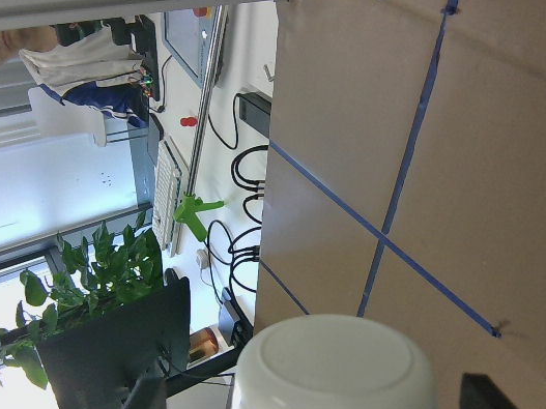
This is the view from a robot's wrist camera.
* **the surface at 261,256/the surface at 289,24 closer to camera:** The surface at 289,24.
* **the surface at 161,127 depth value:** 127.5 cm.
* **farther from viewpoint the surface at 250,82 vs the surface at 503,238:** The surface at 250,82.
